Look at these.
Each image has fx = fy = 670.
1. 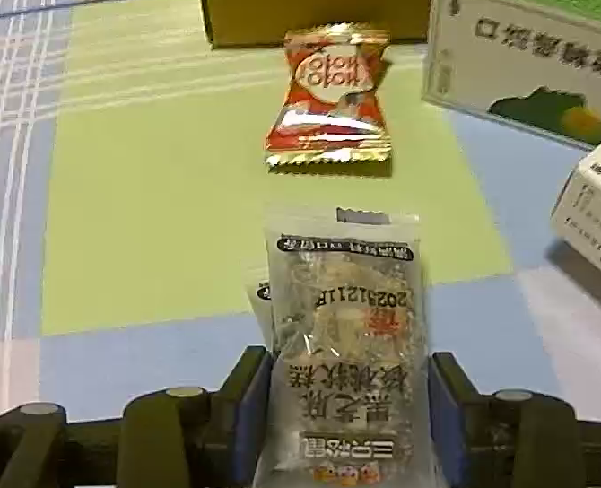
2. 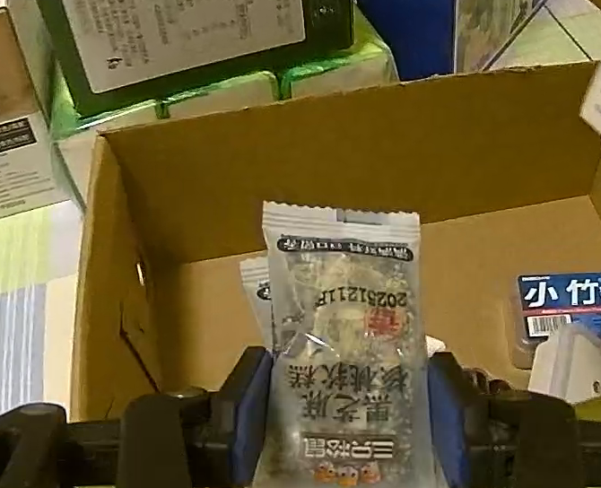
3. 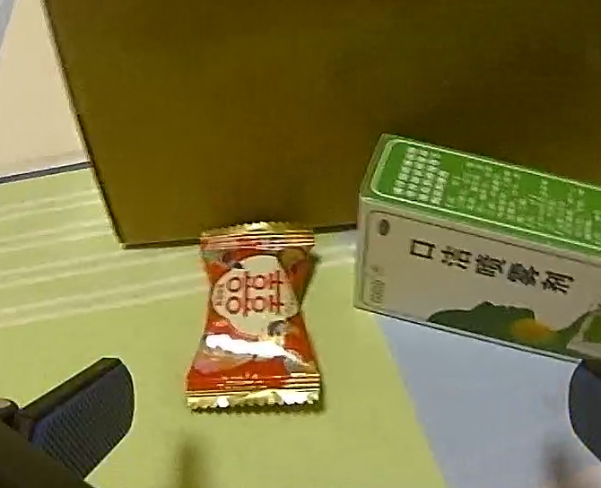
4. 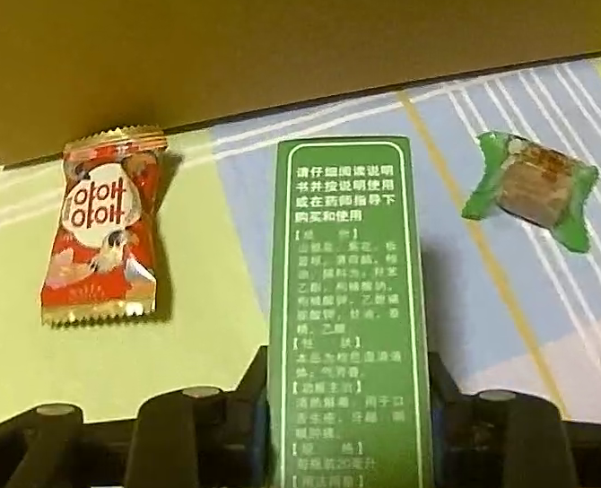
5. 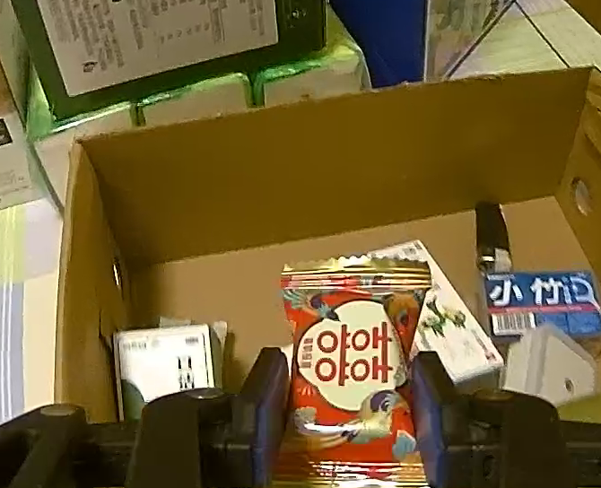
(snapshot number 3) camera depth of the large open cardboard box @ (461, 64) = 7.5 inches
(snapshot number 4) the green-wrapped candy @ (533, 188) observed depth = 7.8 inches
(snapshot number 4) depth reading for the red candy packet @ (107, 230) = 8.1 inches
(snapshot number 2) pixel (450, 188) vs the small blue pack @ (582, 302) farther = pixel (450, 188)
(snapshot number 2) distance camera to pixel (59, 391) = 16.6 inches
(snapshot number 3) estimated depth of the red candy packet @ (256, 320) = 8.3 inches
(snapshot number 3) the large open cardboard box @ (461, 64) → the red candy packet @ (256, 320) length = 4.0 inches
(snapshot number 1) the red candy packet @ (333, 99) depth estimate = 9.0 inches
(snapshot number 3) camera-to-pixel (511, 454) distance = 7.8 inches
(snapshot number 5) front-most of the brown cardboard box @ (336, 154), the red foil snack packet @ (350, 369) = the red foil snack packet
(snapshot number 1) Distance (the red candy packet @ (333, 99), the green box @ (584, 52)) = 3.5 inches
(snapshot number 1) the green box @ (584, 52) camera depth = 7.9 inches
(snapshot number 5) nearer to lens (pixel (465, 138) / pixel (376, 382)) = pixel (376, 382)
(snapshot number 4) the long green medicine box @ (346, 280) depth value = 5.1 inches
